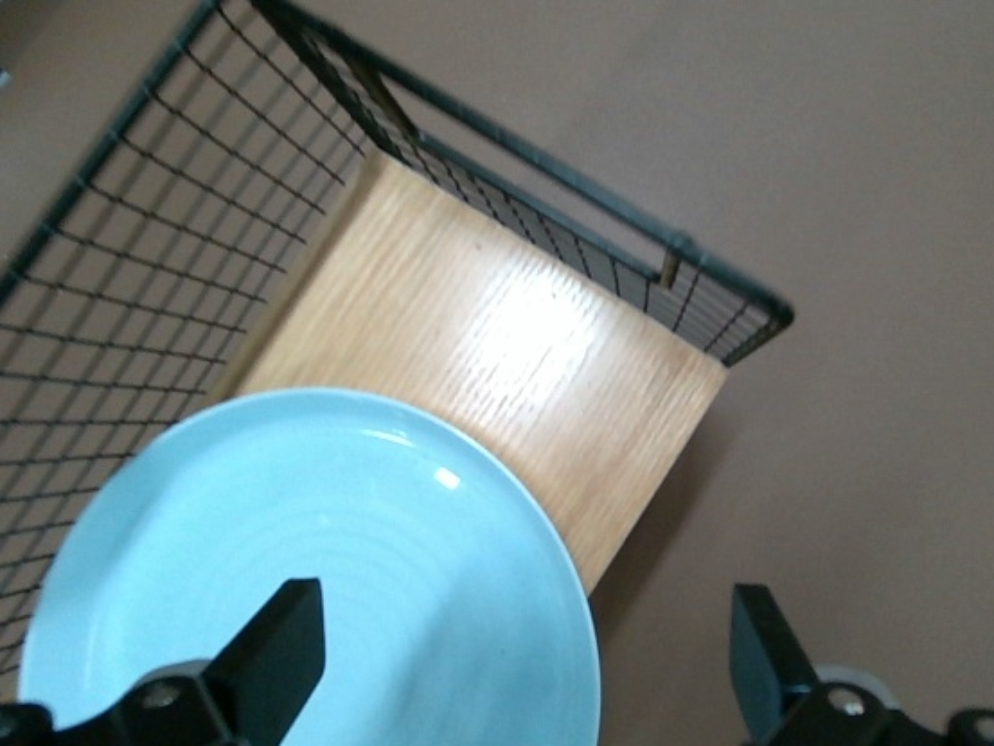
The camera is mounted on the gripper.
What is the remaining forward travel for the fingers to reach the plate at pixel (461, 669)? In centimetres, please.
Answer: 6.1
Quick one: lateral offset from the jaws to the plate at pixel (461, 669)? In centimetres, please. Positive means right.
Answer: -2.8
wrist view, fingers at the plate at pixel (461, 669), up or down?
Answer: down
